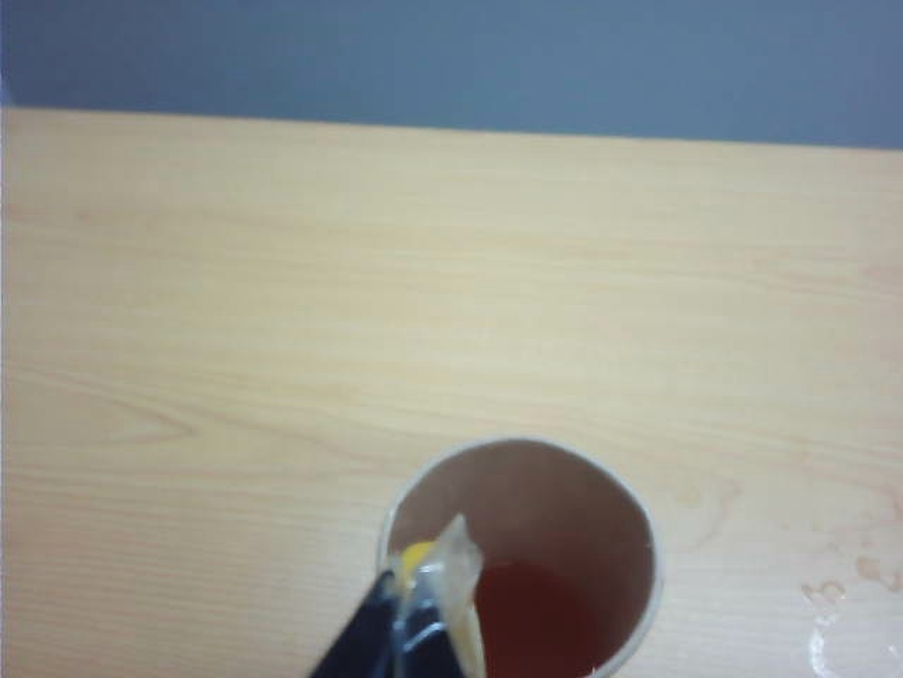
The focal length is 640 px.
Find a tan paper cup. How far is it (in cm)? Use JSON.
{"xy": [538, 502], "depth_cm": 20.3}
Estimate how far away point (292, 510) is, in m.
0.288
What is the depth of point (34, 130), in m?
0.617
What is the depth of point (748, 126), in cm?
55.1
